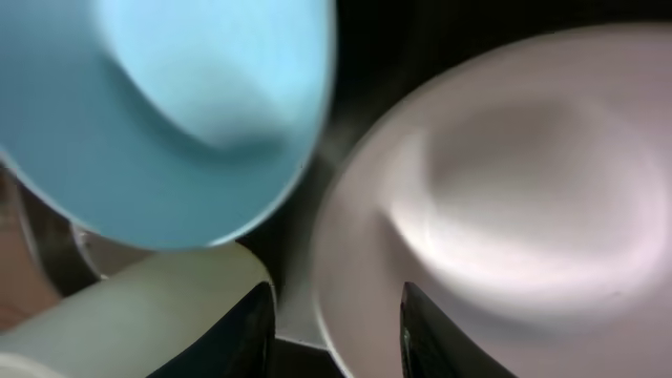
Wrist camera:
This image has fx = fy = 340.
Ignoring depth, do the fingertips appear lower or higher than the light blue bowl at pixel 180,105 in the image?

Lower

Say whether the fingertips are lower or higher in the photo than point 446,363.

Higher

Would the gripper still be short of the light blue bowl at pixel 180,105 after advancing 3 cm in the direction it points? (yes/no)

Yes

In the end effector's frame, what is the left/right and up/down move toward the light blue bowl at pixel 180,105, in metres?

Left by 0.062 m, up by 0.044 m

